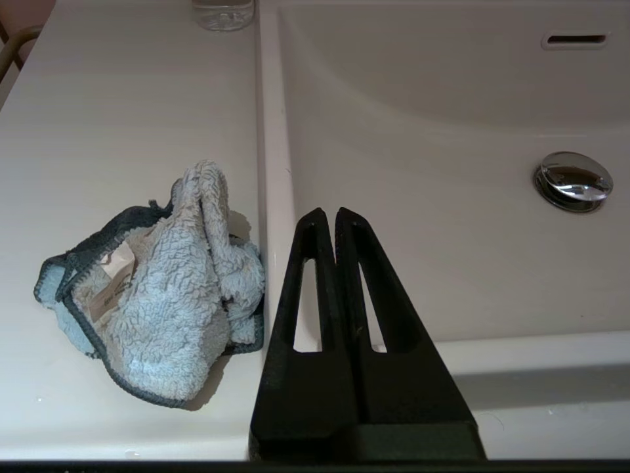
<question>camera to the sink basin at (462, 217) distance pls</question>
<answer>14.6 inches</answer>
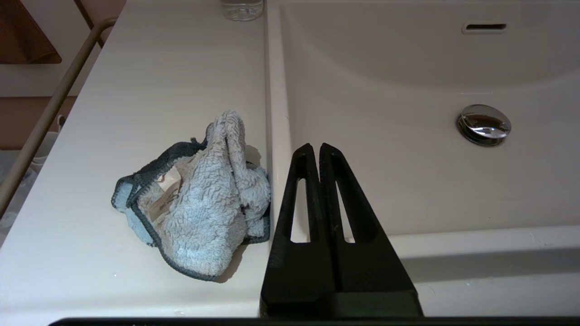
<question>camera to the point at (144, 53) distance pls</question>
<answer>15.9 inches</answer>
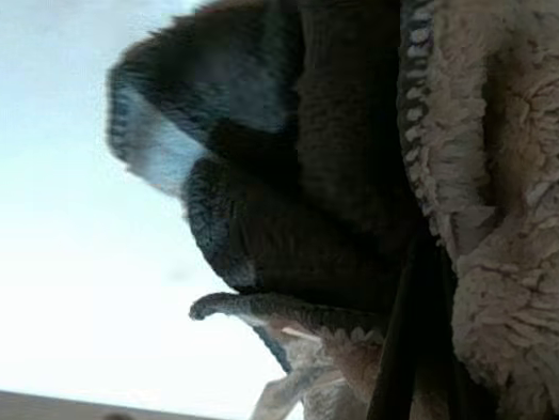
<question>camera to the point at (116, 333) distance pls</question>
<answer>8.9 inches</answer>
